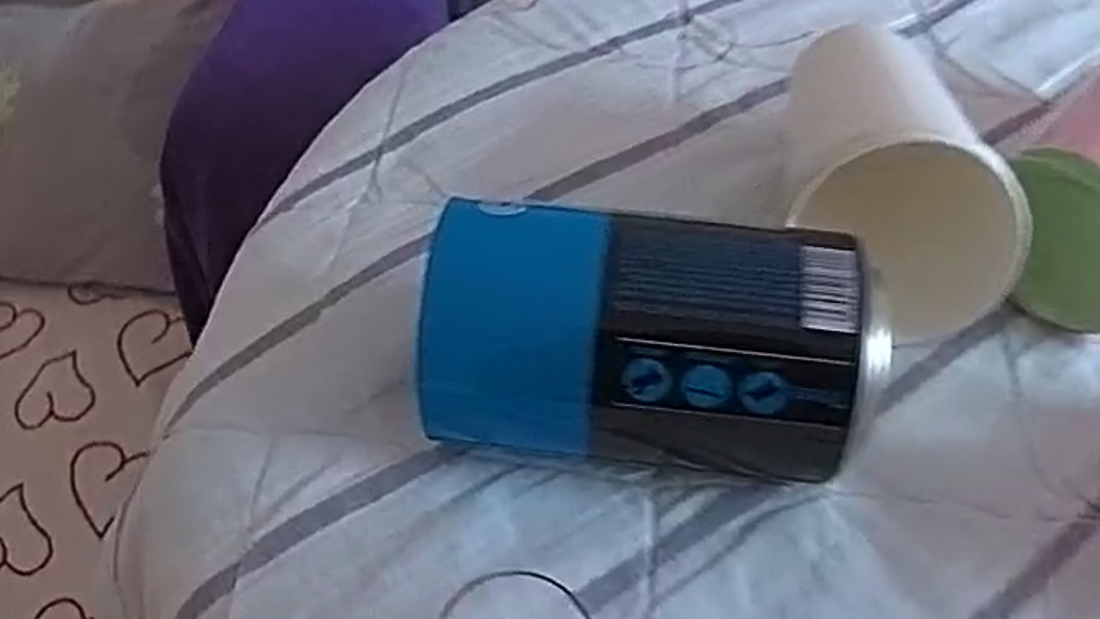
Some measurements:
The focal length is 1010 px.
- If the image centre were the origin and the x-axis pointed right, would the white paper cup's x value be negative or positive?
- positive
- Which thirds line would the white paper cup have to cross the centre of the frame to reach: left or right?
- left
